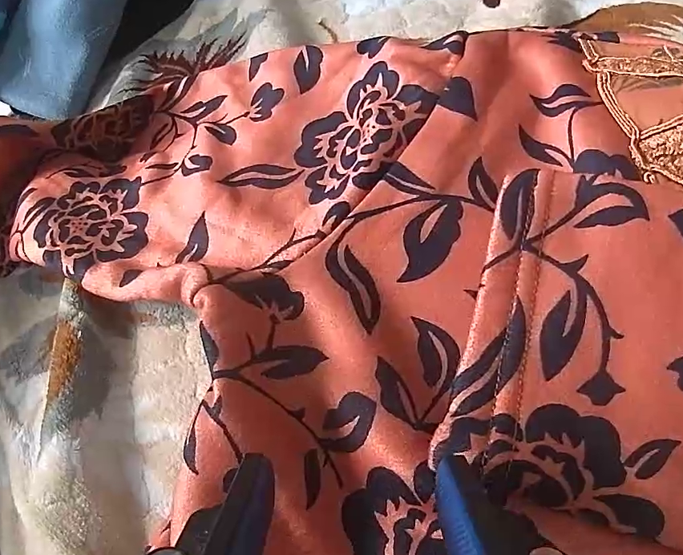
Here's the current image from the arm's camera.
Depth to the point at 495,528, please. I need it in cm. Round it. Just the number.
8

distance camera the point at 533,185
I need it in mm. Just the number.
166

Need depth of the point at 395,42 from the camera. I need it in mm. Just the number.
231

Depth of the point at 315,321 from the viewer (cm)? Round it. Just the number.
17

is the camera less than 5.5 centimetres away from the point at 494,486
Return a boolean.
False

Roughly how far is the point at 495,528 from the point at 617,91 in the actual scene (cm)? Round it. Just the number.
17

